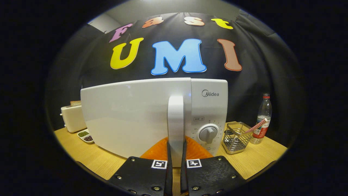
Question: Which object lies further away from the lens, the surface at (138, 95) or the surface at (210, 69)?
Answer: The surface at (210, 69).

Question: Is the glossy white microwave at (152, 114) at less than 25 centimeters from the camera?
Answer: Yes.

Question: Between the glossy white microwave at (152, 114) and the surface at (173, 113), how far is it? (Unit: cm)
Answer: 5.0 centimeters.

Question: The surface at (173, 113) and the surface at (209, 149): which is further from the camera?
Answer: The surface at (209, 149).

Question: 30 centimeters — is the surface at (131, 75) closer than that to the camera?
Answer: No.

